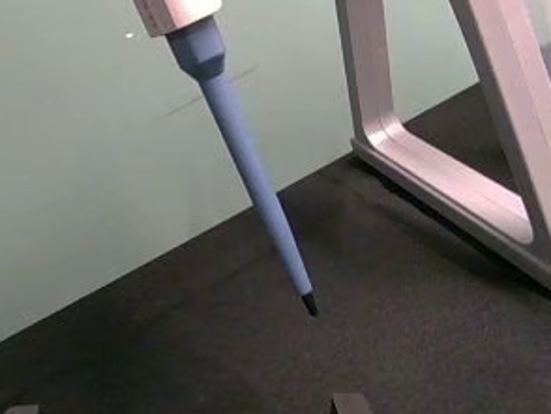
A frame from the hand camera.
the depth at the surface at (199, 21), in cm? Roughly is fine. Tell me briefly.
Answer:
Its depth is about 22 centimeters.
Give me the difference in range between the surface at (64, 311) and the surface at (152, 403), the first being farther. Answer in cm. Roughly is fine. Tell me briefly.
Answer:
8 centimeters more distance.
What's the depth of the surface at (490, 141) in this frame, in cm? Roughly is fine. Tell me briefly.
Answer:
About 42 centimeters from the camera.
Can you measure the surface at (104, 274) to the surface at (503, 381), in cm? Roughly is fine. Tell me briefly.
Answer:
Approximately 52 centimeters.
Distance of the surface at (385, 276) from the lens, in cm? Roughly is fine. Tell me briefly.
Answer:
It's 36 centimeters away.
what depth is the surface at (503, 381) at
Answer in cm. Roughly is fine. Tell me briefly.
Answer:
Approximately 30 centimeters.
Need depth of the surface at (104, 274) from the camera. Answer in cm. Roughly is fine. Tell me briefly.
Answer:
Somewhere near 75 centimeters.
